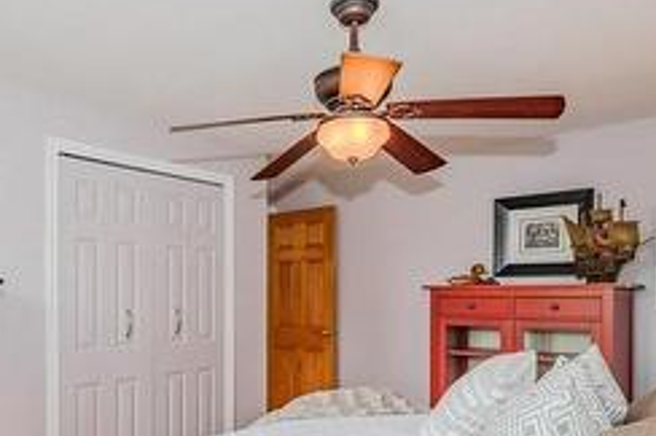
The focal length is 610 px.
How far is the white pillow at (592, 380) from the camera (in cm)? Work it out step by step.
Opposite edges: (557, 358), (627, 413)
Real span ≈ 22.3 cm
Span in the image = √((627 - 557)² + (413 - 358)²) = 89 px
Distance = focal length × real span / span in the image = 610 × 22.3 / 89 = 152.8 cm
